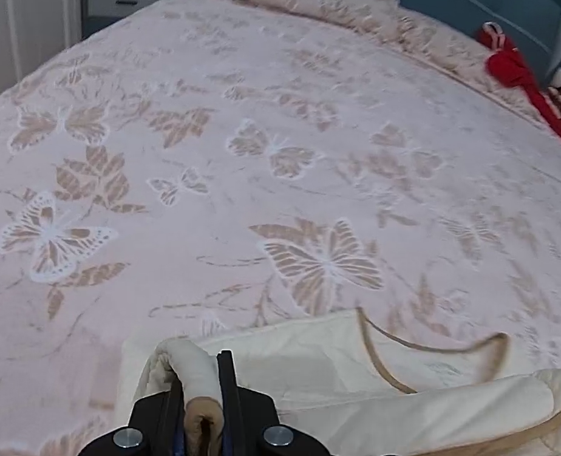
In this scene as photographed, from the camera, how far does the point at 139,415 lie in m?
0.080

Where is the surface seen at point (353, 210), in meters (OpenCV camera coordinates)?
(0.091, -0.023, 0.460)

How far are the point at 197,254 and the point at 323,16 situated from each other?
1.187 m

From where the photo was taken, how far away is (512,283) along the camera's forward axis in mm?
463

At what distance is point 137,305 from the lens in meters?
0.286

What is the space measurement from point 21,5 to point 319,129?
126.4 cm

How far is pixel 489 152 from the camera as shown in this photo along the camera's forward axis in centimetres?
78.4

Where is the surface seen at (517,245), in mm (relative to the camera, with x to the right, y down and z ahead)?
(405, 16, 539)

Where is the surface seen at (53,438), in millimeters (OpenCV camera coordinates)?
(-149, 142, 189)

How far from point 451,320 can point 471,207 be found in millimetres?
256

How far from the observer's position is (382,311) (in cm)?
36.3

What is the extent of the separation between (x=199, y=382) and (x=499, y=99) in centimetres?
157.7

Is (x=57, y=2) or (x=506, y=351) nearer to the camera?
(x=506, y=351)

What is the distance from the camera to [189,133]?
1.567 feet

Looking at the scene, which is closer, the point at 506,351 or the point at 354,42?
the point at 506,351

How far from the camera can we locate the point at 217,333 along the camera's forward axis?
0.292m

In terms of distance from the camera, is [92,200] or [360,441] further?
[92,200]

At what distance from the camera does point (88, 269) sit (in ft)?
0.967

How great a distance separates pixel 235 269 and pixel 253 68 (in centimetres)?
51.0

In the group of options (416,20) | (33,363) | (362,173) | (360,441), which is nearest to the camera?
(360,441)

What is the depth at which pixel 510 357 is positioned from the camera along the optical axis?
1.147 ft

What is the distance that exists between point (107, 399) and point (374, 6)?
4.775 ft

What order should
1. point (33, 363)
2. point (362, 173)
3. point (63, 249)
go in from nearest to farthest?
point (33, 363) → point (63, 249) → point (362, 173)
